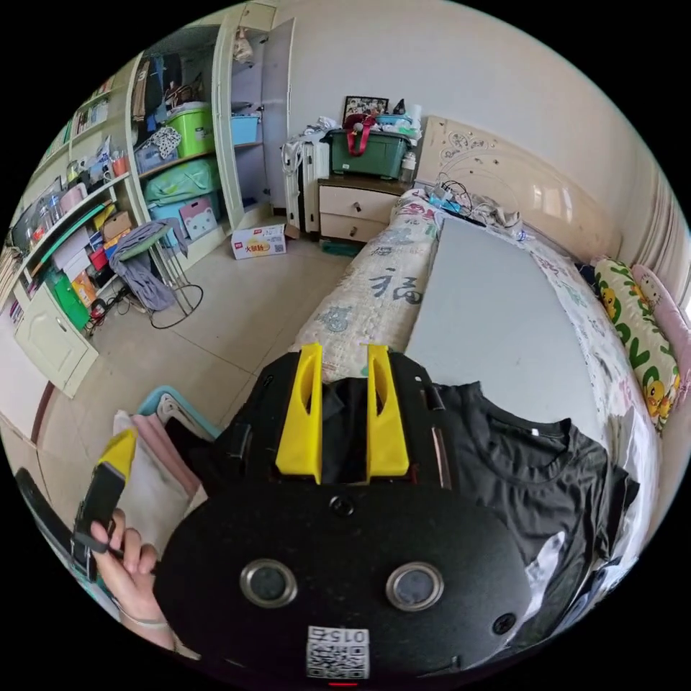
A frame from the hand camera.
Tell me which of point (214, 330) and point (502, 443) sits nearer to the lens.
point (502, 443)
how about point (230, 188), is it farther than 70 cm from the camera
yes
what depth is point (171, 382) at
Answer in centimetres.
80.5
